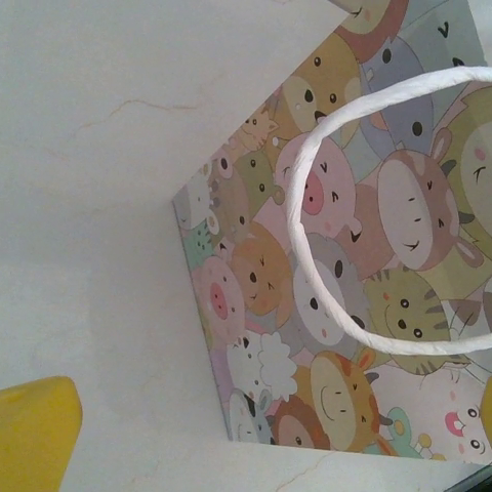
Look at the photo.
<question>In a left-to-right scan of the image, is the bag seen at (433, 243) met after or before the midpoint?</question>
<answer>after</answer>
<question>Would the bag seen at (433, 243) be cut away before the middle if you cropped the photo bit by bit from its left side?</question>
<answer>no</answer>
